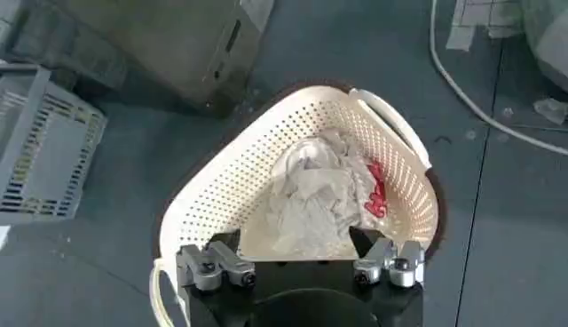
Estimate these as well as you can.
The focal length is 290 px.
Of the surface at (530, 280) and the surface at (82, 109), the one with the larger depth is the surface at (82, 109).
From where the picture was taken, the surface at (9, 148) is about 83.5 cm away.
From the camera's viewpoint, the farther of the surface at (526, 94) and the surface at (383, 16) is the surface at (383, 16).
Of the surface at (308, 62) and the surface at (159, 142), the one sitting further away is the surface at (159, 142).
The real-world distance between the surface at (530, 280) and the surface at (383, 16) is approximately 68.3 cm.
